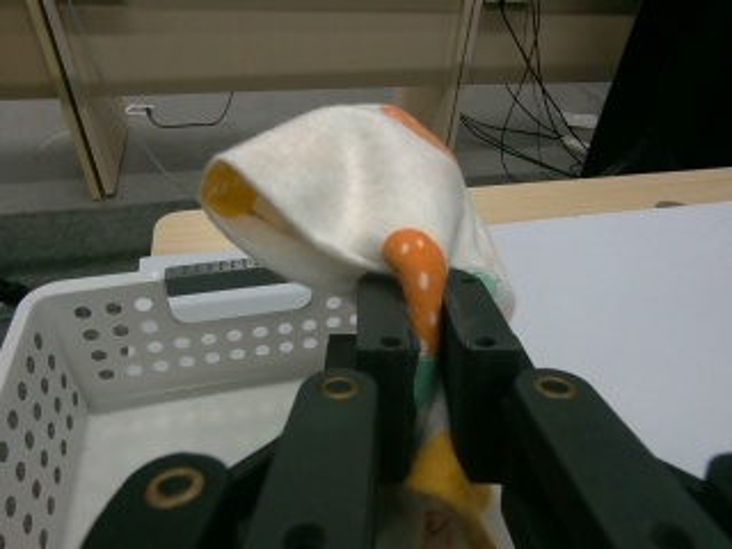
What's the range from the camera to the cloth near column 348, row 211?
=> Roughly 11.3 cm from the viewpoint.
What's the range from the camera to the table near column 691, row 309?
=> Roughly 38.8 cm from the viewpoint.
What's the range from the camera to the basket near column 62, row 378?
=> Roughly 25.7 cm from the viewpoint.
What's the range from the camera to the spot at pixel column 458, row 463?
=> Roughly 8.3 cm from the viewpoint.
What's the range from the camera to the spot at pixel column 170, row 277?
=> Roughly 25.9 cm from the viewpoint.
What's the range from the camera to the spot at pixel column 579, row 133?
=> Roughly 202.5 cm from the viewpoint.
Camera distance of the spot at pixel column 392, row 456?
=> I'd estimate 8.1 cm.
